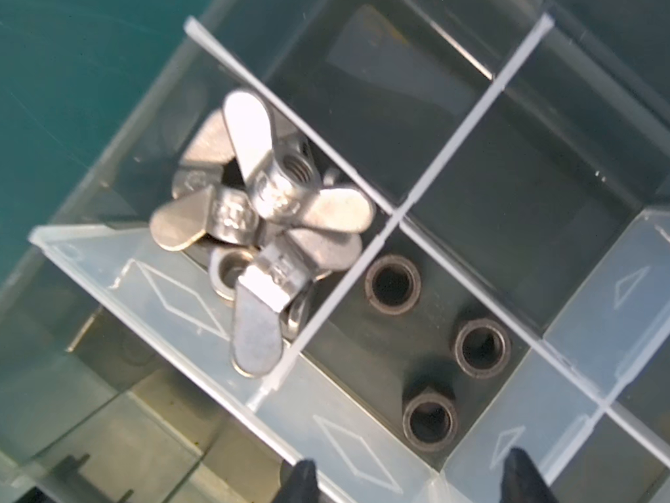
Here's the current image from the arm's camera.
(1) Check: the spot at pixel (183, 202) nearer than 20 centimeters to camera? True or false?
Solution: True
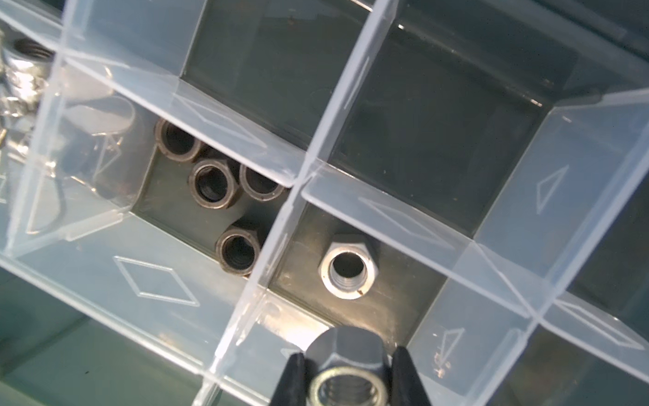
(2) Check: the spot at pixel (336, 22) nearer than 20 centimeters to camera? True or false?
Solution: True
